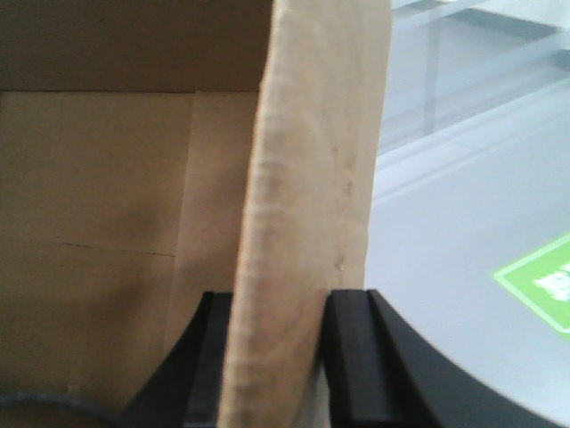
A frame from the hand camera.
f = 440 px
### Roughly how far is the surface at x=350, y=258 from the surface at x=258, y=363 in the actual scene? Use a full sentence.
A string stretched from the surface at x=350, y=258 to the surface at x=258, y=363 would measure 9.3 cm.

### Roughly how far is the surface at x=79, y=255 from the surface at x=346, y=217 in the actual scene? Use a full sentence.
A string stretched from the surface at x=79, y=255 to the surface at x=346, y=217 would measure 28.4 cm.

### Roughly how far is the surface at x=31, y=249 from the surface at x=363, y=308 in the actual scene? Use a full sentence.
A string stretched from the surface at x=31, y=249 to the surface at x=363, y=308 would measure 35.7 cm.

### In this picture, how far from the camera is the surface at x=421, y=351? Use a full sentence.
The distance from the camera to the surface at x=421, y=351 comes out to 8.3 cm.

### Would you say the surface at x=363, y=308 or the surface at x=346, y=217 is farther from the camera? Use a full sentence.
As for the surface at x=363, y=308 and the surface at x=346, y=217, the farther away is the surface at x=346, y=217.

